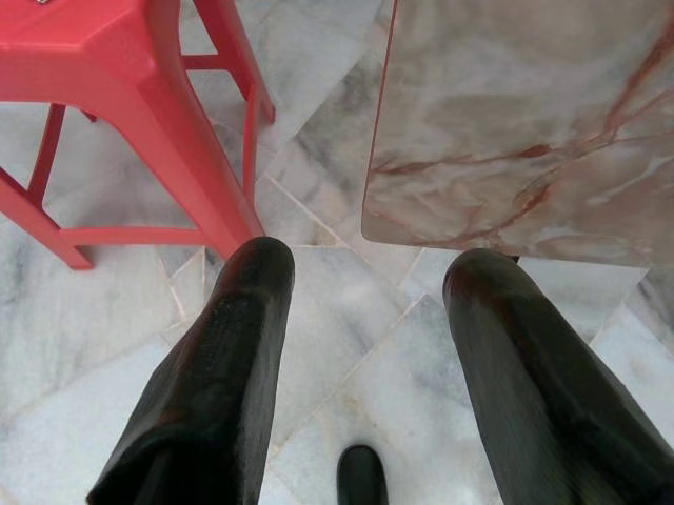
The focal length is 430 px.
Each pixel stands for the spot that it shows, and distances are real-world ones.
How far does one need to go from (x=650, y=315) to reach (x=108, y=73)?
32.76 inches

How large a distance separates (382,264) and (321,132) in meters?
0.287

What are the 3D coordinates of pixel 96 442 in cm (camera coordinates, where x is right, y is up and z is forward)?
(-36.4, -28.1, 63.9)

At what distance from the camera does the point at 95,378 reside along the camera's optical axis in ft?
2.189

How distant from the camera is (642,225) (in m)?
0.386

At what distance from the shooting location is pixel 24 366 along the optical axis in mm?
672

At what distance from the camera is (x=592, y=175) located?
1.051ft

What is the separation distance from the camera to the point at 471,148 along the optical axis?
30.6 centimetres

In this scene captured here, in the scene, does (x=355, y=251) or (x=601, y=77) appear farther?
(x=355, y=251)

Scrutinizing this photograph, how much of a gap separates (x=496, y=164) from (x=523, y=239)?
5.78 inches

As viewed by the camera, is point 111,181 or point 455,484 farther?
point 111,181

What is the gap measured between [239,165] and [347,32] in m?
0.383

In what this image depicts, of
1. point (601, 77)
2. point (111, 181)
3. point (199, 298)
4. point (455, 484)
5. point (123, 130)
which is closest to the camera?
point (601, 77)

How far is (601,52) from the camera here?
219mm

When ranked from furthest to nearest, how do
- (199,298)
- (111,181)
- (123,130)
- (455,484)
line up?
(111,181), (199,298), (455,484), (123,130)

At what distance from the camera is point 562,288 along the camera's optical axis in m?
0.720

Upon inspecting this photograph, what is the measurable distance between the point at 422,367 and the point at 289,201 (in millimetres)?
364

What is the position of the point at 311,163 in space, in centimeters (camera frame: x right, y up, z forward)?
(-5.1, 16.9, 79.3)

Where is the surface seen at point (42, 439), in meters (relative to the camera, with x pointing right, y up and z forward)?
(-0.444, -0.277, 0.640)

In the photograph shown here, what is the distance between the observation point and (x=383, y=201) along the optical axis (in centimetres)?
39.3

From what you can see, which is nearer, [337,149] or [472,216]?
[472,216]

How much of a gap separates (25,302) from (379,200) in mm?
650

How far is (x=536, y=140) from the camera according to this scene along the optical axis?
0.289m
